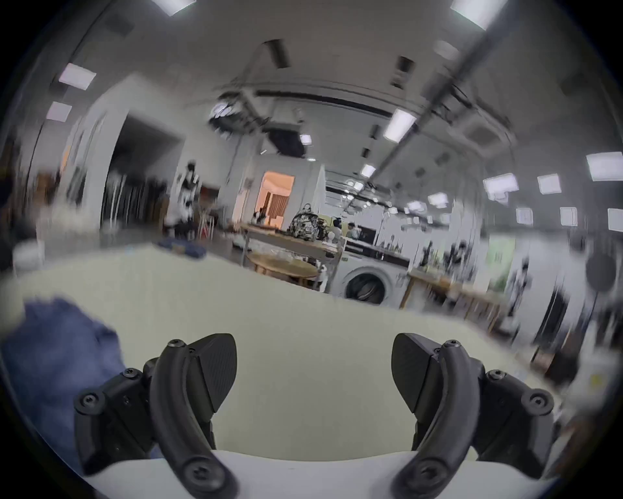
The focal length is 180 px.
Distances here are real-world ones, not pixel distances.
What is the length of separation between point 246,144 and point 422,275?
6.36 m

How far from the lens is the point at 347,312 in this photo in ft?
2.56

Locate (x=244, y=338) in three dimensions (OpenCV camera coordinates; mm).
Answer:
(-174, 227, 423)

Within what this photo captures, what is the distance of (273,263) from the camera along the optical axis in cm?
175.7

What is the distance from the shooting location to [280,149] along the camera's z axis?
18.298ft

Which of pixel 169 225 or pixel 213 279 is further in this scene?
pixel 169 225

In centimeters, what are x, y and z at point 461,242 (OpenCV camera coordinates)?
(355.6, -18.6, 344.8)

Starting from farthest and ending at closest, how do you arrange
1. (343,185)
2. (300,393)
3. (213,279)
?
(343,185) > (213,279) > (300,393)

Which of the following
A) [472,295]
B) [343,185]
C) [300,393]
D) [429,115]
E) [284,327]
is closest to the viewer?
[300,393]

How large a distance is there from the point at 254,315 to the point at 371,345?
402 millimetres

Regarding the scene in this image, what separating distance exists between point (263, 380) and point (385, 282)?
4.378 feet

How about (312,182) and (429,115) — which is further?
(312,182)

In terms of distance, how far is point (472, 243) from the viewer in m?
5.03

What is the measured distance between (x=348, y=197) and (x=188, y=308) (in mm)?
8238

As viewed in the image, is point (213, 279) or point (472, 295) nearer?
point (213, 279)

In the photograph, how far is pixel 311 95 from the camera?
309.4 cm

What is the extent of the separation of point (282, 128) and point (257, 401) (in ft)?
18.79

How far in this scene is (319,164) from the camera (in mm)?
6131

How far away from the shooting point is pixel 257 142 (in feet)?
18.47

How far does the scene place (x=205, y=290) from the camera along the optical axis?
0.57 meters

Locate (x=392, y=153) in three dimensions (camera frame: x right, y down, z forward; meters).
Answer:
(2.524, -2.999, 4.919)

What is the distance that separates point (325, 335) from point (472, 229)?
7355mm

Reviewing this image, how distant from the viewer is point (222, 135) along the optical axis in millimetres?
4896
